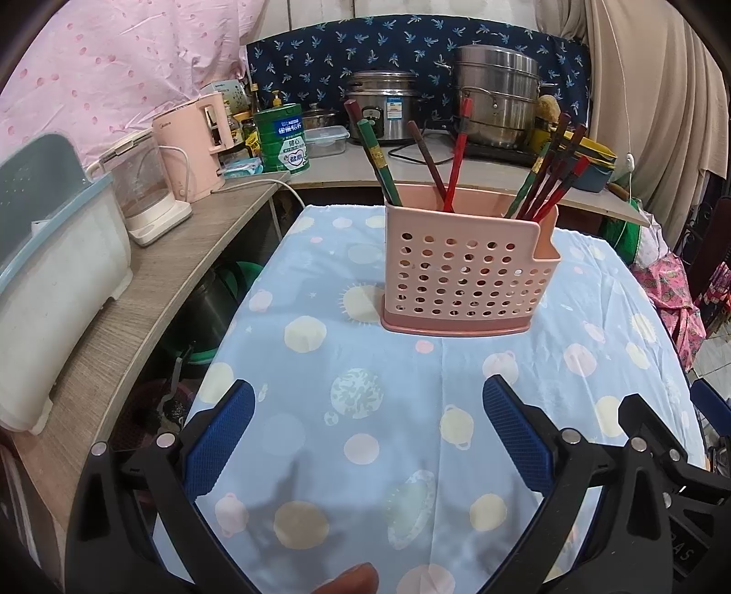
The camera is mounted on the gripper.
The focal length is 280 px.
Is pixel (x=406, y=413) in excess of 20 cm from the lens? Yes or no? yes
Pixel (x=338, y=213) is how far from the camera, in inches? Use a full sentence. Relative to the camera, pixel (x=338, y=213) sits at a depth of 20.0 in.
